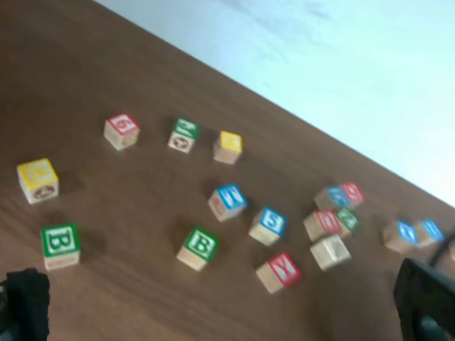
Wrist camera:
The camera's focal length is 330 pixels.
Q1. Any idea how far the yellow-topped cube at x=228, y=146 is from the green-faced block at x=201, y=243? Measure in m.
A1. Roughly 0.155m.

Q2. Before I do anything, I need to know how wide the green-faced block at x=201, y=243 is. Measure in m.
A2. Roughly 0.033m.

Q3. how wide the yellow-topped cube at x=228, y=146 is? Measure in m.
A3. Around 0.038m, I'd say.

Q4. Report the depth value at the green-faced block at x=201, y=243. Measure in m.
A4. About 0.359m from the camera.

